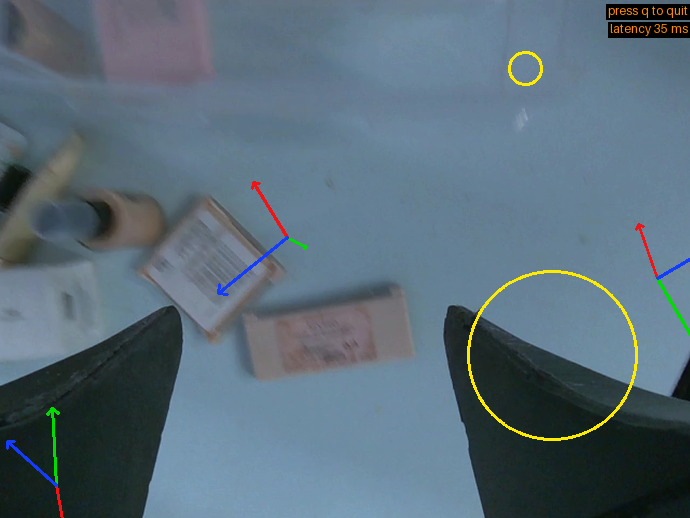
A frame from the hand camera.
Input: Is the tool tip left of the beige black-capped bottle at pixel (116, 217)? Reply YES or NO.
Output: NO.
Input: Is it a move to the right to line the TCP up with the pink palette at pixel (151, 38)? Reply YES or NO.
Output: NO.
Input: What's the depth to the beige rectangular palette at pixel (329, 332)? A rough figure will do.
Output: 30 cm.
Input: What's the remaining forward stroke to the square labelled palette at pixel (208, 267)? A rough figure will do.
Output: 11 cm.
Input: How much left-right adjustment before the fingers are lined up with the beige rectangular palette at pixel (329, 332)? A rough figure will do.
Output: Right: 1 cm.
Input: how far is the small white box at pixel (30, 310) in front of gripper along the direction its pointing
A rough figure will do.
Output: 7 cm.
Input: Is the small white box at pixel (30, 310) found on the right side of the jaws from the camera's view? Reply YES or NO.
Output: NO.
